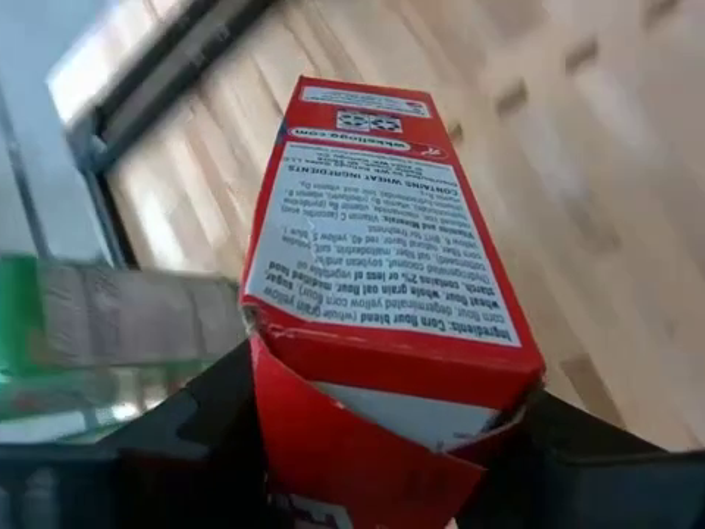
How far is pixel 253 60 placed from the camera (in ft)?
1.529

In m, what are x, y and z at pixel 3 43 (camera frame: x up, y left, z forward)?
(1.097, 1.725, 2.192)

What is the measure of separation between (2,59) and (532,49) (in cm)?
275.5

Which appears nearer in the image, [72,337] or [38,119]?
[72,337]

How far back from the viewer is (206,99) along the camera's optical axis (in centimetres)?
49.1

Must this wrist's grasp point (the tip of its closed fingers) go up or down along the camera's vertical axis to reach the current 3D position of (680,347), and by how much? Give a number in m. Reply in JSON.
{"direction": "down", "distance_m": 0.030}

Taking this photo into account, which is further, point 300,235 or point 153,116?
point 153,116

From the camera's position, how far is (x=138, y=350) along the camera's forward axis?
0.176 meters

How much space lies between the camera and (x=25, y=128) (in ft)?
6.770

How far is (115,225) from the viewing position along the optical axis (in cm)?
52.0

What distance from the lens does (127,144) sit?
0.529 m

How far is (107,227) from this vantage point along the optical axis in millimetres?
516

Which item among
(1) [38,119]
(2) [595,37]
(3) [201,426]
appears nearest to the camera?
(3) [201,426]

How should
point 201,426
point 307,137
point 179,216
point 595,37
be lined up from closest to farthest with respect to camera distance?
point 201,426 < point 307,137 < point 595,37 < point 179,216

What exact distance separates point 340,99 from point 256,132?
0.369 metres

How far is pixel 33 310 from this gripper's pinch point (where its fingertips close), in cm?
11.4

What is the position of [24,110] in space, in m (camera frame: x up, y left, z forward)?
(0.718, 1.531, 2.078)

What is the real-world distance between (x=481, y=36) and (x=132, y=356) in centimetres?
33.8

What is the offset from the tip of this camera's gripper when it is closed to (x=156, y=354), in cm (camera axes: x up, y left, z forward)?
(-1.6, 7.8, 7.1)

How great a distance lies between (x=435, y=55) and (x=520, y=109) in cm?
8.4

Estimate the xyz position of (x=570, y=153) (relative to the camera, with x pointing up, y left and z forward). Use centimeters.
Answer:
(7.5, -14.7, 33.6)

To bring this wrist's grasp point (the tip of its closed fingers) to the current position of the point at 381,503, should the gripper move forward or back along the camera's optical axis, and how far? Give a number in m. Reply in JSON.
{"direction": "back", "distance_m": 0.038}

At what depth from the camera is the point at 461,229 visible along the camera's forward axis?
78 millimetres

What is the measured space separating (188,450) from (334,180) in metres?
0.050

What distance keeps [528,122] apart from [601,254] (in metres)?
0.105

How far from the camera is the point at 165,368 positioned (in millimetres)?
183

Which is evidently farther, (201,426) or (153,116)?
(153,116)
